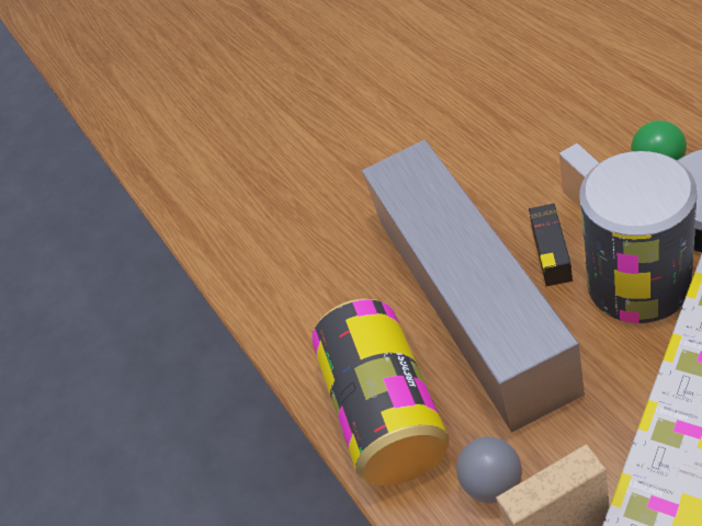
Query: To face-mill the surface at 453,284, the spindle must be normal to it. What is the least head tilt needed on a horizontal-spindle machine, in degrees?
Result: 90
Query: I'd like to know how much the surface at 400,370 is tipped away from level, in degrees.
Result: 39
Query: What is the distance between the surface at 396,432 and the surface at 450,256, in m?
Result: 0.141
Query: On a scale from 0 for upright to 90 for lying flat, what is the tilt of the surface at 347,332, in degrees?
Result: 83
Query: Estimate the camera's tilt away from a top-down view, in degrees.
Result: 41
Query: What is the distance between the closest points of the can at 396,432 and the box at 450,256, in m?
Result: 0.032
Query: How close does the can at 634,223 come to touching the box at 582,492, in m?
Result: 0.138
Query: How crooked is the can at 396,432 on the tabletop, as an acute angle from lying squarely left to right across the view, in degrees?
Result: 73
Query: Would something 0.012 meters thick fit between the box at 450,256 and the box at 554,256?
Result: yes
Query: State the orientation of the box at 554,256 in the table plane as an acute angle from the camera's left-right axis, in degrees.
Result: 87
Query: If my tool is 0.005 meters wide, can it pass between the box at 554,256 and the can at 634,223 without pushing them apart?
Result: yes
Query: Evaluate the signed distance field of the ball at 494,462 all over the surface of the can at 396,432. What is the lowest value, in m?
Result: 0.010
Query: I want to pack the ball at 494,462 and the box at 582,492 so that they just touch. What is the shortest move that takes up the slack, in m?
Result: 0.023
